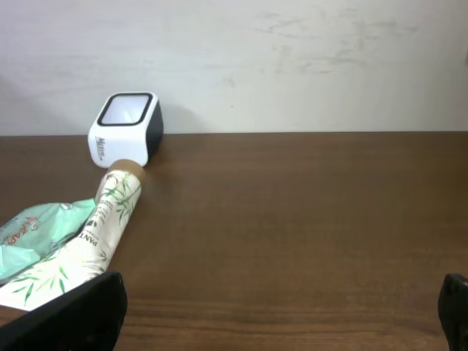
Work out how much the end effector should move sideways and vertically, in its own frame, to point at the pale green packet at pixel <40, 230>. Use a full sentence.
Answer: In gripper coordinates, pointing the fingers straight at the pale green packet at pixel <40, 230> calls for a shift of 24.5cm to the left and 11.8cm down.
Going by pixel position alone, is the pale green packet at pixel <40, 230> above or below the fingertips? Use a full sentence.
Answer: In the image, the pale green packet at pixel <40, 230> is above the fingertips.
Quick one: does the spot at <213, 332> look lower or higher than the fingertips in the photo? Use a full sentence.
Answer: In the photo, the spot at <213, 332> appears lower than the fingertips.
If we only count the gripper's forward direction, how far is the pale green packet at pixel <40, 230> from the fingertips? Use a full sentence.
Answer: Along the gripper's pointing direction, the pale green packet at pixel <40, 230> lies ahead of the fingertips by 19.5cm.
